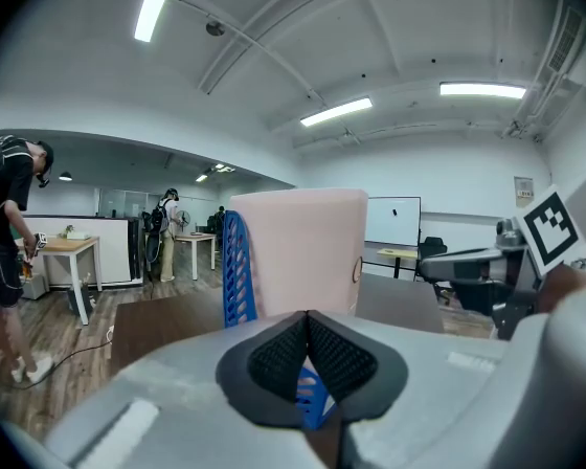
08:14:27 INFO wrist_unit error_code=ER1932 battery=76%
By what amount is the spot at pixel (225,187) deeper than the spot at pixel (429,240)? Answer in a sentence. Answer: Along the viewing axis, the spot at pixel (225,187) lies beyond the spot at pixel (429,240) by 13.1 ft.
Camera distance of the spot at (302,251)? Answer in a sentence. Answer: The image puts the spot at (302,251) at a depth of 0.6 ft.
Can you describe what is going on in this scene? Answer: A gripper with dark jaws is in front of a pale pink object and some blue plastic with holes in it. Behind them is a large white room with a wooden-looking floor, tables and a whiteboard. A few people are standing on the left side of the room.
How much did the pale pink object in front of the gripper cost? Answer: Can't tell from the photo
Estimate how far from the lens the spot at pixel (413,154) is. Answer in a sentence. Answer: The camera's distance to the spot at pixel (413,154) comes out to 7.7 ft.
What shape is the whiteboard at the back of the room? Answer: Rectangular
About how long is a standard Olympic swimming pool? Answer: A standard Olympic swimming pool is 50 metres long.
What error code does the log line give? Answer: ER1932
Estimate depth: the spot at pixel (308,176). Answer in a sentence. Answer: From where the picture was taken, the spot at pixel (308,176) is about 13.0 ft away.
